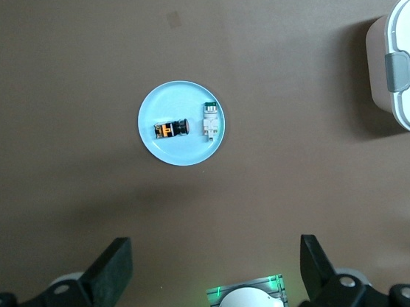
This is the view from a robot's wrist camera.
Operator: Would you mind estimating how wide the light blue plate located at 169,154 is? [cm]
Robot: 18.6 centimeters or so.
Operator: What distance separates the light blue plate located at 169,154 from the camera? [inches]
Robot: That's 25.0 inches.
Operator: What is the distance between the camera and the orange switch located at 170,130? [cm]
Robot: That's 61.3 centimeters.
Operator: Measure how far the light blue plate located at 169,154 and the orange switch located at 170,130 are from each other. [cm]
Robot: The distance is about 5.9 centimeters.
